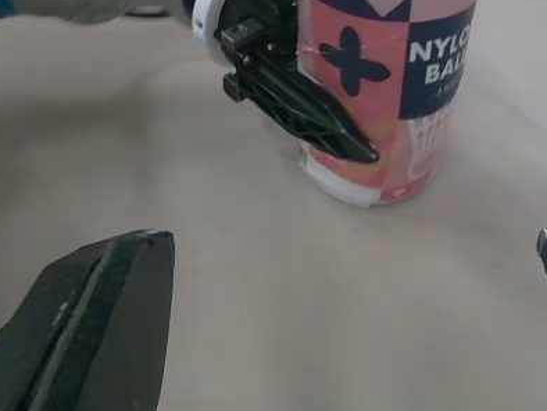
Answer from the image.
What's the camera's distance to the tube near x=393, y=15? 18.6 cm
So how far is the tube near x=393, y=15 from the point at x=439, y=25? 1.8 cm
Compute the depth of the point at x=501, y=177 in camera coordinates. 27.0 cm
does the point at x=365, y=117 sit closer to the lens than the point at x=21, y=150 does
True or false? True
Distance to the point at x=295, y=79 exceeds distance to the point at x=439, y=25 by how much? 4.1 cm
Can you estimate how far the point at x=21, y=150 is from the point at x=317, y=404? 20.6 cm
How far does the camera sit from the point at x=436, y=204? 25.3 cm
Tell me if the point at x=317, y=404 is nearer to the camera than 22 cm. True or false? True
